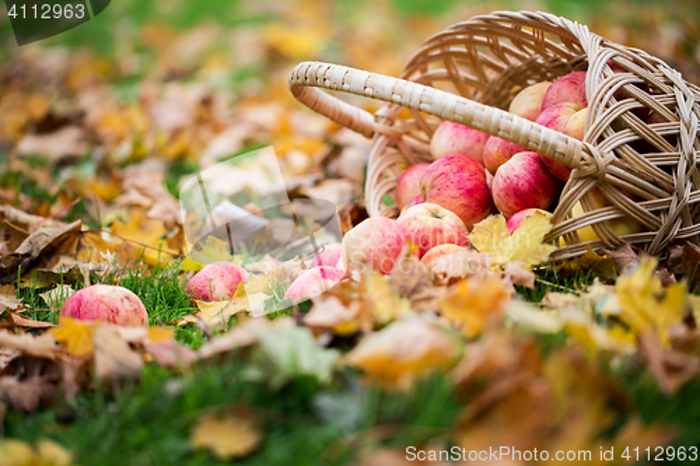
how far apart pixel (672, 242) and the brown dry leaf at pixel (405, 351)
[cm] Just the number. 33.5
For the basket handle and the brown dry leaf at pixel (405, 351), which is farther from the camera? basket handle
Work out how far the ripe apple at pixel (105, 305) is from the camera's viewpoint. [cm] Just the number. 63.2
